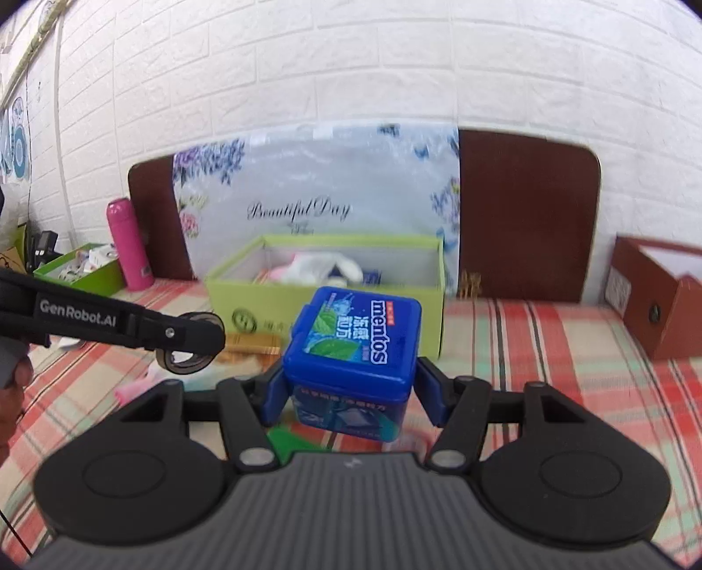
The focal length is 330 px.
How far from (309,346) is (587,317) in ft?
1.412

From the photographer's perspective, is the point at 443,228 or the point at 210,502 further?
the point at 443,228

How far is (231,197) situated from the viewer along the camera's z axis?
1.641 feet

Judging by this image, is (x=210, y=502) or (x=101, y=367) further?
(x=101, y=367)

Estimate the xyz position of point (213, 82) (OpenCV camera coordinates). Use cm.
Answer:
(-23.7, -34.7, 44.4)

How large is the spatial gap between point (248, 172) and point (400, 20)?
0.330m

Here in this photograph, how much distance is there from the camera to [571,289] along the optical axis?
16.40 inches

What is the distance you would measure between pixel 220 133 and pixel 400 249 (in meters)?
0.360

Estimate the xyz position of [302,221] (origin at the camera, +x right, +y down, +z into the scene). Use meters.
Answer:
(-0.076, -0.098, 0.489)

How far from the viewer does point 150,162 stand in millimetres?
524

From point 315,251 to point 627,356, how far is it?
0.466 metres

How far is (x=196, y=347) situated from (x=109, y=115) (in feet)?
2.478

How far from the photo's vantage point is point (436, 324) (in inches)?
12.59

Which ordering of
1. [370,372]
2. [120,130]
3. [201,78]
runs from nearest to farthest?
[370,372] < [201,78] < [120,130]

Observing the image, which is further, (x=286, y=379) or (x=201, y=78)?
(x=201, y=78)

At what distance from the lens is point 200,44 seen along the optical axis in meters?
0.414

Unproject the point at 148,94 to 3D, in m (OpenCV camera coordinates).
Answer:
(-0.407, -0.381, 0.476)

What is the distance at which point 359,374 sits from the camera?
0.109 metres

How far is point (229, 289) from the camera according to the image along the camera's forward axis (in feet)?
1.193

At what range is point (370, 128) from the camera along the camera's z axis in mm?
408

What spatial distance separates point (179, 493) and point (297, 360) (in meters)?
0.074

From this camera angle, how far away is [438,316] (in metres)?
0.316

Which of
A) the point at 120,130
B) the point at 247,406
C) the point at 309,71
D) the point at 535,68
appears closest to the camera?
the point at 247,406
